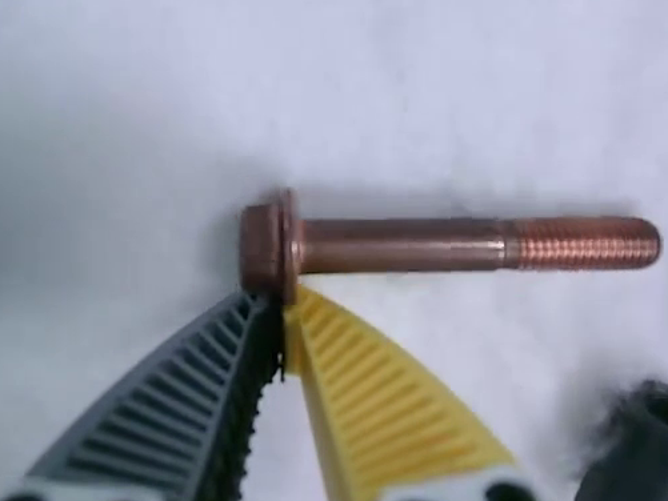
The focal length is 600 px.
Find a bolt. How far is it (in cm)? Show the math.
Pixel: (455, 243)
Edge pixels: (239, 245), (662, 245)
Size in the image = 662 − 239 = 423 px
Actual size ≈ 7.8 cm
Distance from the camera = focal length × actual size / size in the image = 600 × 7.8 / 423 = 11.1 cm
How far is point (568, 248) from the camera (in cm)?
11.0
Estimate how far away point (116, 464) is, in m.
0.081
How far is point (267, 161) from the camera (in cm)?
11.0
